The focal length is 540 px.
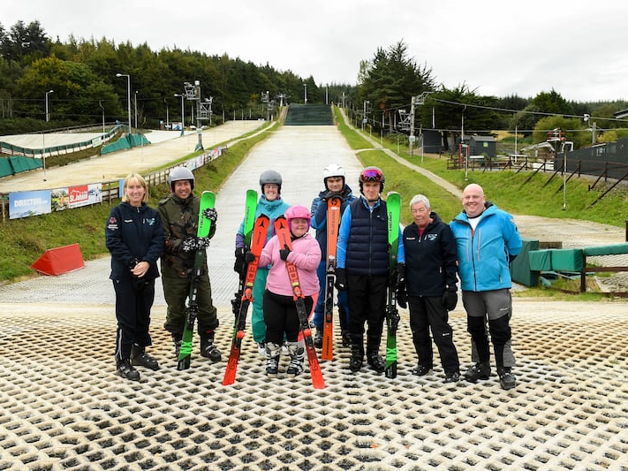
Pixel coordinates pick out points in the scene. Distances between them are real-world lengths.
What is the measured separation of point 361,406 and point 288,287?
4.11 ft

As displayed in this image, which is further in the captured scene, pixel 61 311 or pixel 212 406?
pixel 61 311

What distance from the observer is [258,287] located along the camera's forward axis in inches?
208

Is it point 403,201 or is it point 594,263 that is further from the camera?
point 403,201

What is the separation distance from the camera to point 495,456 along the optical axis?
349 centimetres

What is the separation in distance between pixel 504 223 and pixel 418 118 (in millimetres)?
59982

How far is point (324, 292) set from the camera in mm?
5886

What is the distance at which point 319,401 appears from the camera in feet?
14.5

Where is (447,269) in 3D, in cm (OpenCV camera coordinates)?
(120, 30, 481)

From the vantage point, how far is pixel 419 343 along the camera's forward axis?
5.03 meters

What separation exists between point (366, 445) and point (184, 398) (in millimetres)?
1646

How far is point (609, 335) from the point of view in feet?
20.9

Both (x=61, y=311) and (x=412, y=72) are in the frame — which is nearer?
(x=61, y=311)

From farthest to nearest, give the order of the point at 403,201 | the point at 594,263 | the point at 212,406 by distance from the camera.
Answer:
the point at 403,201 > the point at 594,263 > the point at 212,406

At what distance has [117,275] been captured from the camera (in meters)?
4.86

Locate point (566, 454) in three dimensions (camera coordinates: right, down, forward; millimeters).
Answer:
(1649, 1430, 3482)

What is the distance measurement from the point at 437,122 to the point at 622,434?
169 ft

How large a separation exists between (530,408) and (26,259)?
15546 millimetres

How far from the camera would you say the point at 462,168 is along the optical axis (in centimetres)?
3728

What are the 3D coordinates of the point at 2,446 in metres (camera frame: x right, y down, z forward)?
(-2.07, 1.40, 3.60)

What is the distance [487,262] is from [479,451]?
5.63 feet

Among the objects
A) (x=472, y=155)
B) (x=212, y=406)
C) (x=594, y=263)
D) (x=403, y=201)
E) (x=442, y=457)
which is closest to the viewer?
(x=442, y=457)

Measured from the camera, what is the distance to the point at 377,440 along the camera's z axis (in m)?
3.72
